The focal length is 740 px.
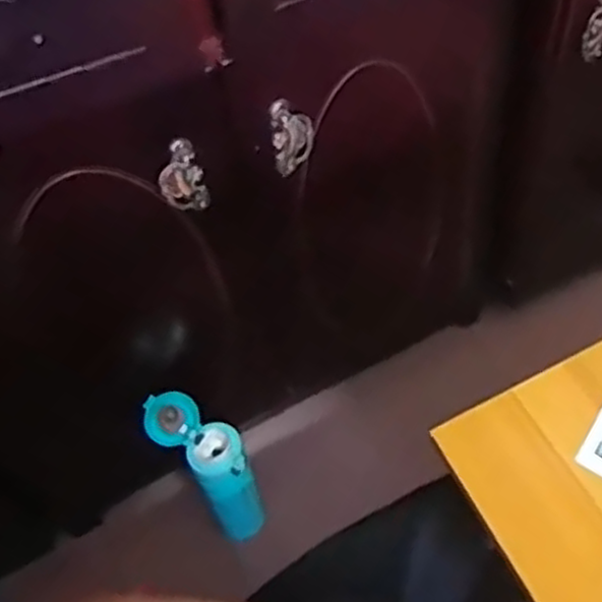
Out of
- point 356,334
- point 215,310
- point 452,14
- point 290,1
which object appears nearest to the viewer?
point 290,1

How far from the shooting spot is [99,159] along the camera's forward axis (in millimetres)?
644

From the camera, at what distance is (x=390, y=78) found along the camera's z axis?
0.716 meters

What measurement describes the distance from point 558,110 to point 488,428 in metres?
0.476

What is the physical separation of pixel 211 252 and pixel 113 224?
11.1 centimetres

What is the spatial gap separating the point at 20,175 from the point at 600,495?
0.502 m

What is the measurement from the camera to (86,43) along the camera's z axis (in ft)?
1.819

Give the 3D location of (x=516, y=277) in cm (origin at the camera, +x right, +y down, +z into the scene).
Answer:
(32.9, -3.9, 109.8)

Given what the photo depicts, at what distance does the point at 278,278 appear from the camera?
857 millimetres

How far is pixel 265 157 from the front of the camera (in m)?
0.726

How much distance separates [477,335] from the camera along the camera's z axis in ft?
3.724

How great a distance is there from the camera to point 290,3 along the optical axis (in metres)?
0.597

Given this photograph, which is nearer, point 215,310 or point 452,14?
point 452,14

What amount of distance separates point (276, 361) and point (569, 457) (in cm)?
48.7

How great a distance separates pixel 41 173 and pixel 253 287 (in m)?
0.286

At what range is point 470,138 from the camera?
85.0cm

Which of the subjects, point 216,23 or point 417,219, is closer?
point 216,23

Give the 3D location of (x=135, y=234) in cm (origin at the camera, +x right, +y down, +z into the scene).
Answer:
(-15.4, -6.8, 72.6)

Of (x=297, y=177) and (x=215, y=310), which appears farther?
(x=215, y=310)

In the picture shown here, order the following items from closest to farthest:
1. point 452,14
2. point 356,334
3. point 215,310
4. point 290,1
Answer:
point 290,1 < point 452,14 < point 215,310 < point 356,334

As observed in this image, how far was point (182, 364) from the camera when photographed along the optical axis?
2.962ft

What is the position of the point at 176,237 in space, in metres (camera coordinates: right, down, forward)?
(-0.120, -0.067, 0.751)

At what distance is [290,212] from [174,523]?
0.465 m
